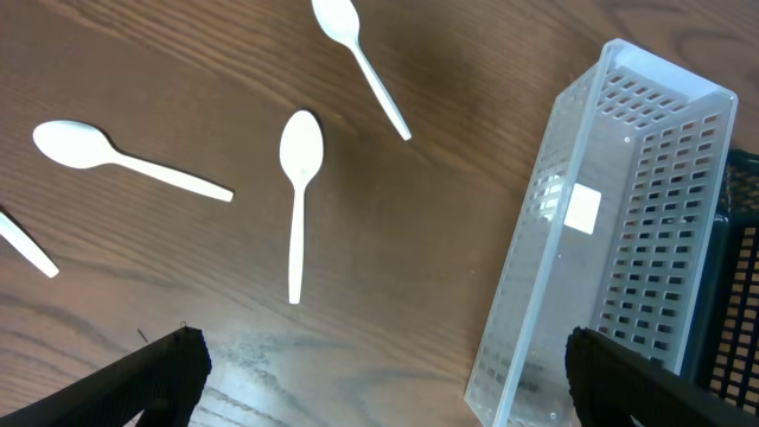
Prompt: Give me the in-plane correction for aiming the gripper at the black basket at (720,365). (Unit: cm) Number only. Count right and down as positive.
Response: [32.3, 21.9]

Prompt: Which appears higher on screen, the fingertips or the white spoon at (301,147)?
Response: the white spoon at (301,147)

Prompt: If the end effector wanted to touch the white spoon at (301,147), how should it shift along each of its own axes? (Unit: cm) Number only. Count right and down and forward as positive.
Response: [-7.2, 2.6, 26.5]

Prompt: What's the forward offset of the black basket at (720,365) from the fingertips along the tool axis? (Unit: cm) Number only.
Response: 19.4

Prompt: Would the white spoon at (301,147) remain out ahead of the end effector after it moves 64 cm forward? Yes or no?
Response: no

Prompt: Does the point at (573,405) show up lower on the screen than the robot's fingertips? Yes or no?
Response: yes

